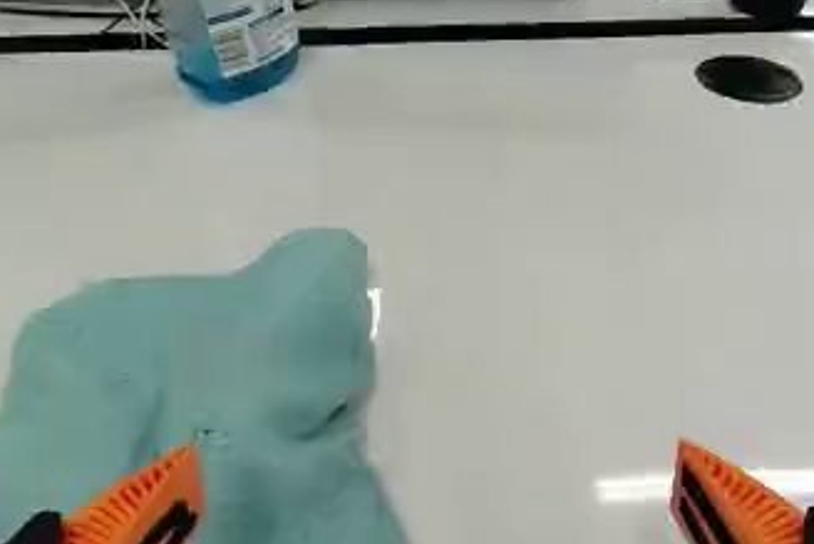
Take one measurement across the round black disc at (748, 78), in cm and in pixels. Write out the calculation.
Physical size ~ 8.9 cm
Edge pixels: (695, 71), (799, 86)
Size in the image = sqrt((799 - 695)**2 + (86 - 71)**2) = 105 px
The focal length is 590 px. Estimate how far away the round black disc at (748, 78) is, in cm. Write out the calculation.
Distance = focal length * physical size / size in the image = 590 * 8.9 / 105 = 50.0 cm
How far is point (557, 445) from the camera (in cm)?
28.0
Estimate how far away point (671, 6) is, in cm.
62.9
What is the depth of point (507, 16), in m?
0.617
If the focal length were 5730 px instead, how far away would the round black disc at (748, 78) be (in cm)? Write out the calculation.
Distance = focal length * physical size / size in the image = 5730 * 8.9 / 105 = 485.7 cm
